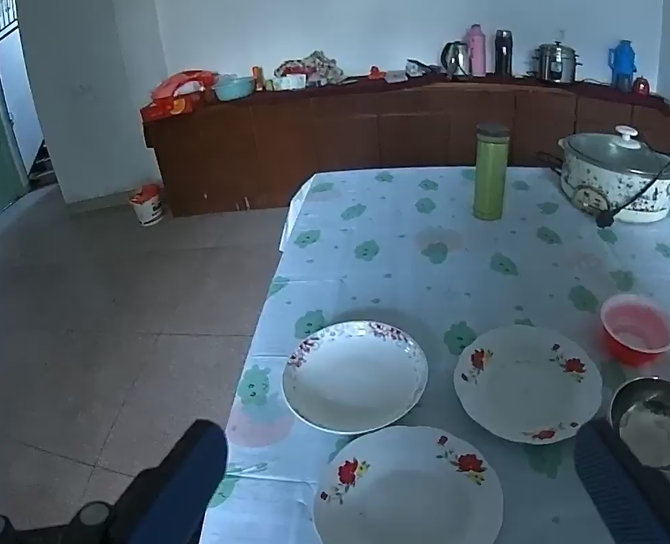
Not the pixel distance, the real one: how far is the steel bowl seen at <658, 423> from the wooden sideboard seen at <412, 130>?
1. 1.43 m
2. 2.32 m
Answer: 2. 2.32 m
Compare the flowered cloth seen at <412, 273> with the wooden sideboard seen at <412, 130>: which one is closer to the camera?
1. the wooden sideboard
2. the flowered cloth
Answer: 2. the flowered cloth
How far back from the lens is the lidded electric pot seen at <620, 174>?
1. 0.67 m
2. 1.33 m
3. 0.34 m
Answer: 1. 0.67 m
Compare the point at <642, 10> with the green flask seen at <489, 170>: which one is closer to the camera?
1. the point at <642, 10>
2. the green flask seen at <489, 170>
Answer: 2. the green flask seen at <489, 170>
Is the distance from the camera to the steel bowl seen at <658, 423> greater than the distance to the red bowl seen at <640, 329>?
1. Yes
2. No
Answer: 2. No
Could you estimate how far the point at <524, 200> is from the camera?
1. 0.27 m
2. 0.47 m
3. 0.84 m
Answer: 3. 0.84 m
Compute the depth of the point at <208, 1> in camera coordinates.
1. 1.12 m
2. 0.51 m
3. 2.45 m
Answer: 3. 2.45 m
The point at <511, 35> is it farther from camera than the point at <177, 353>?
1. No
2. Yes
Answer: 2. Yes
